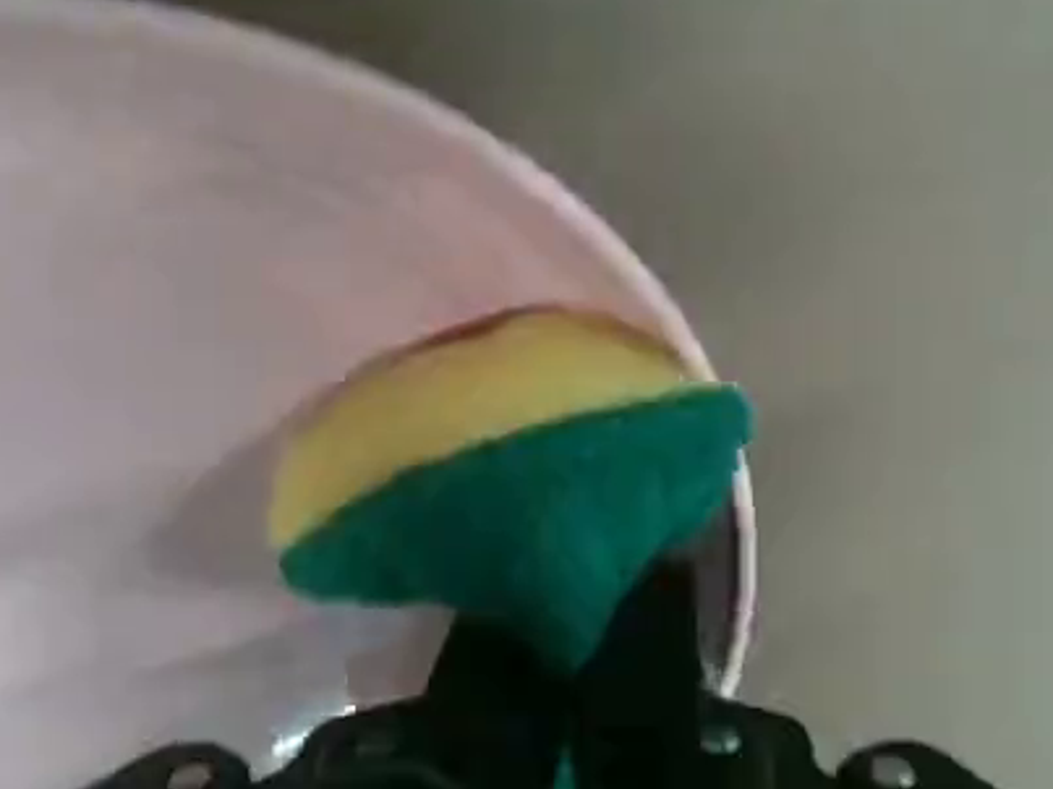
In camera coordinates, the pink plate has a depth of 13.2 centimetres.
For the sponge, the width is 5.9 centimetres.
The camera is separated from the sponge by 13.4 centimetres.
